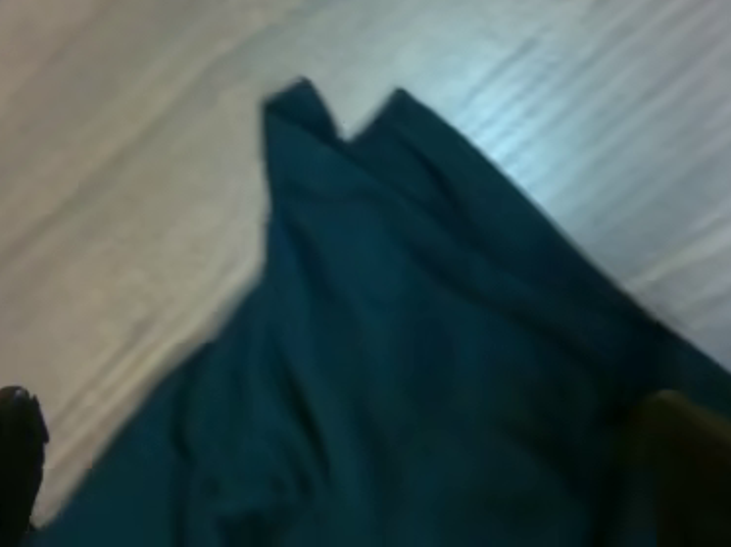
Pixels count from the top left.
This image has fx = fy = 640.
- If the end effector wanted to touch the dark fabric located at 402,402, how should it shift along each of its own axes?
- 3.1 cm right, 15.5 cm down, 17.1 cm forward.
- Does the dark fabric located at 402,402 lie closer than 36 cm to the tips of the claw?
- Yes.
